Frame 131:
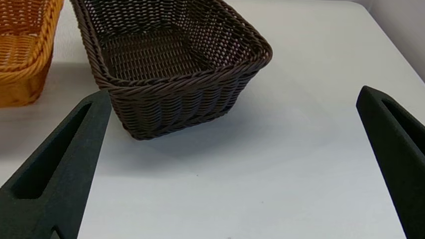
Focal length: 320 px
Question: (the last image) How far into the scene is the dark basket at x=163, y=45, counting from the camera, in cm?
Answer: 53.9

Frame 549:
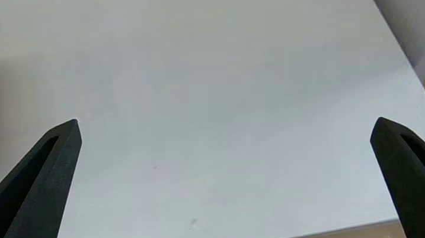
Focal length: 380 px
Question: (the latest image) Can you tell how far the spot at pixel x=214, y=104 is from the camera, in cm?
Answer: 48.1

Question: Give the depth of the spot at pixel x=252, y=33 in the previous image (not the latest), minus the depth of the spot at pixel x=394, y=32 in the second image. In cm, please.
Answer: -21.8

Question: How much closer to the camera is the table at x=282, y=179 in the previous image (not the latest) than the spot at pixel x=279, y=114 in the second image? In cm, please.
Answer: 13.4

